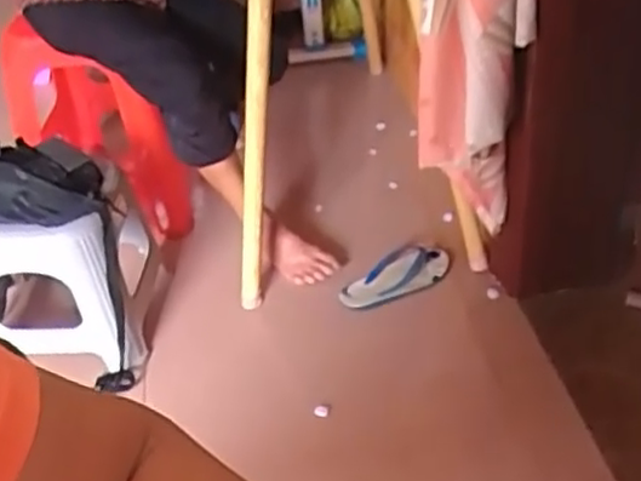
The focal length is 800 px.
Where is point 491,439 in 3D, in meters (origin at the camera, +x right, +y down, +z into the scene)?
(0.286, 0.333, 1.367)

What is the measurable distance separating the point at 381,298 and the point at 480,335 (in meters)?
0.21

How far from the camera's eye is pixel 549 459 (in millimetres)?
1300

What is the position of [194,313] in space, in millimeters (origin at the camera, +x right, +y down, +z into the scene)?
(-268, 153, 1693)

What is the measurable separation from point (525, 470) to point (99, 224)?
79.9 cm

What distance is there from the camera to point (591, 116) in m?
1.38

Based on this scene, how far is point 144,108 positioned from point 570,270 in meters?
0.89

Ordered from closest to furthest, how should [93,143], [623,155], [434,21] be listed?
[434,21] < [623,155] < [93,143]

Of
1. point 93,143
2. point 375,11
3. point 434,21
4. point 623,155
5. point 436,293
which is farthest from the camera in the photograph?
point 375,11

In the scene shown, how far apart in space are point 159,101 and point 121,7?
17.9cm

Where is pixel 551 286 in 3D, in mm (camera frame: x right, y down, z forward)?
(466, 92, 1631)

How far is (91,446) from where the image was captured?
300 millimetres

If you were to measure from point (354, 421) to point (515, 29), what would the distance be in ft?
2.42

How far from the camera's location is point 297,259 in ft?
5.38

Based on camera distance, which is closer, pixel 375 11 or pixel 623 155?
pixel 623 155

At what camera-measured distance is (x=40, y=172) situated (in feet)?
4.21

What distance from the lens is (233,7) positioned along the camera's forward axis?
150.1cm

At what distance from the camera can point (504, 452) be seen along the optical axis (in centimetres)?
134.7

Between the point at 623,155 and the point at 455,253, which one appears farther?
the point at 455,253

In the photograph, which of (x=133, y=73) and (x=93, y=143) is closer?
(x=133, y=73)

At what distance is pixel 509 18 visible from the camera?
113.9 cm

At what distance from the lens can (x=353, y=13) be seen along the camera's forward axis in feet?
8.64

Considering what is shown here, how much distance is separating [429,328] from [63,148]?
742mm
